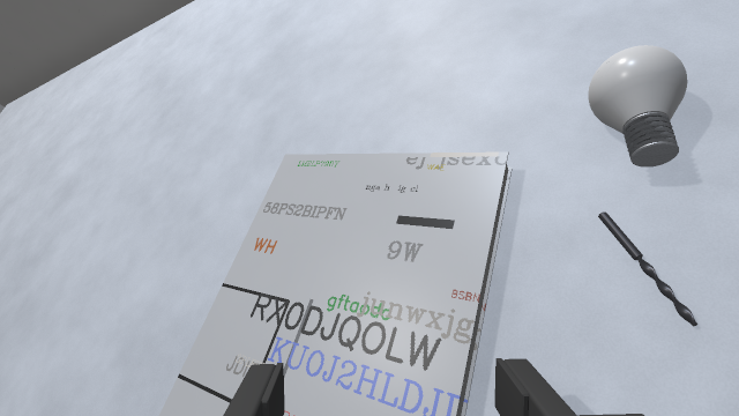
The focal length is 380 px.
Prompt: Which one is less deep in the scene, the surface at <401, 313> or the surface at <67, 269>? Answer in a sentence.
Response: The surface at <401, 313> is closest.

Prompt: Depth comparison between the book at <357, 287> and the surface at <168, 261>: which is farther? Tell me briefly.
Response: The surface at <168, 261>.

Prompt: between the bulb at <641, 101> and the surface at <120, 192> which is further from camera
Answer in a sentence.
Response: That's the surface at <120, 192>.

Prompt: hey which is further back, the surface at <568, 227> or the surface at <642, 324>
Answer in a sentence.
Response: It would be the surface at <568, 227>.

Prompt: Between the surface at <132, 401> and the book at <357, 287>, what's the distance in inches? Round it. Tell me briefly.
Response: Looks like 7 inches.

Prompt: Measure how far the surface at <401, 313> and the bulb at <641, 101> are from each other. I need it in inches. Round it. Tell me briefly.
Response: About 5 inches, straight-line.

Prompt: Camera-to-surface at <132, 401> range in inches? Round it. Tell me briefly.
Response: Approximately 9 inches.

